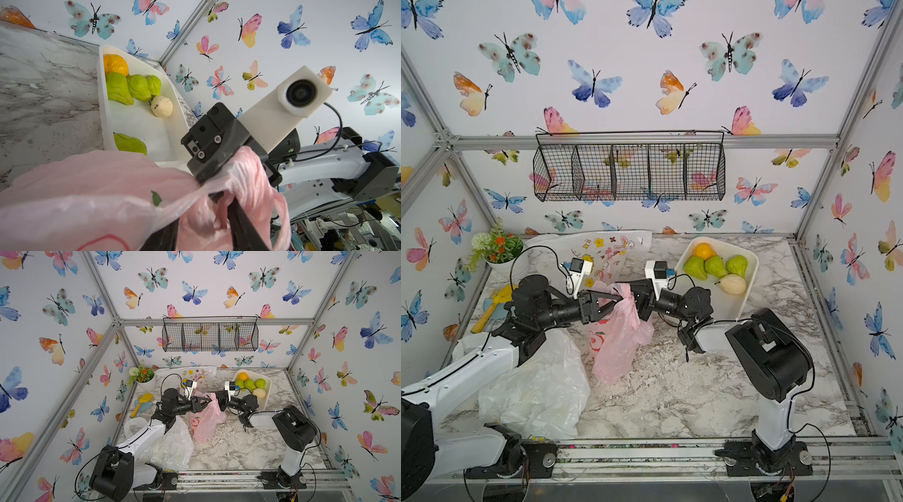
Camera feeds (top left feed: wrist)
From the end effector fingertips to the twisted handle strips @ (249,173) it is 3.9cm.
